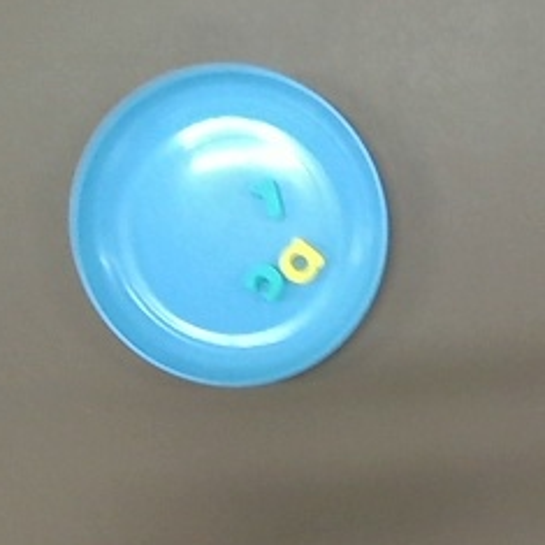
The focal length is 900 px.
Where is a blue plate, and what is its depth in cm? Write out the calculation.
Location: (230, 207)
Opposite edges: (228, 66), (228, 386)
Size in pixels = 386 - 66 = 320 px
True size: about 19.8 cm
Depth = focal length * true size / size in pixels = 900 * 19.8 / 320 = 55.7 cm
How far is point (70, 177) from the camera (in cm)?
57.7
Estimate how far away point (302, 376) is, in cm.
59.7
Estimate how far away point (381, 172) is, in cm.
56.9
